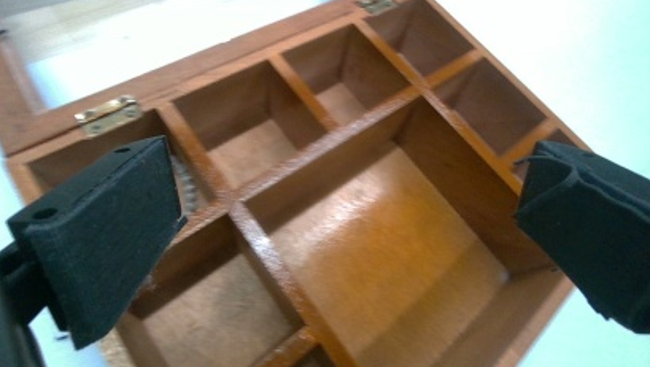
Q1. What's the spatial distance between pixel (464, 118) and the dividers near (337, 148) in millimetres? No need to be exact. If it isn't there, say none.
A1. about 135 mm

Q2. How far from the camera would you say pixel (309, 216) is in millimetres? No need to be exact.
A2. about 205 mm

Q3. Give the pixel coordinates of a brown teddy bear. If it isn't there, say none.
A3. none

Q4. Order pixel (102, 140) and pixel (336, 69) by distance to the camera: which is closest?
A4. pixel (102, 140)

